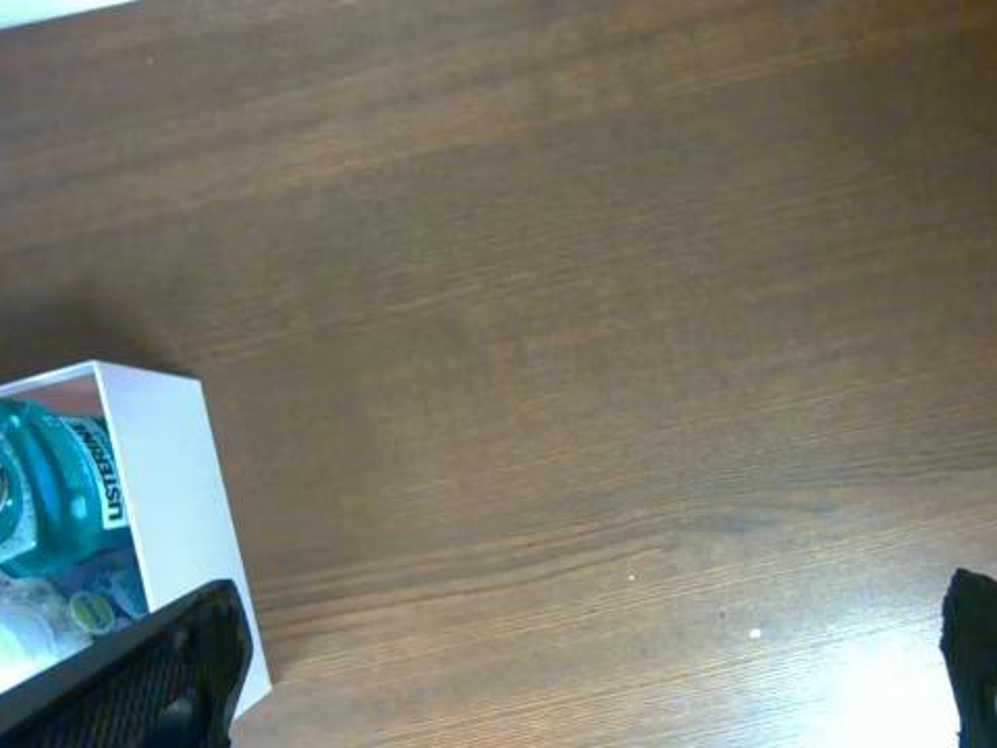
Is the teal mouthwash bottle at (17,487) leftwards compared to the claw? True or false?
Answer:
True.
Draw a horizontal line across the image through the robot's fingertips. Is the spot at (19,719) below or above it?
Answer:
Below.
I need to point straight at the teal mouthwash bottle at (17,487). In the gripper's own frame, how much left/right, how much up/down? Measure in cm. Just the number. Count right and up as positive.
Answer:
[-23.1, -8.8]
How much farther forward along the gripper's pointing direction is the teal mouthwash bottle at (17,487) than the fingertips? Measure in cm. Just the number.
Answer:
15.9
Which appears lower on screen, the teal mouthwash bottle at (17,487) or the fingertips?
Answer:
The fingertips.
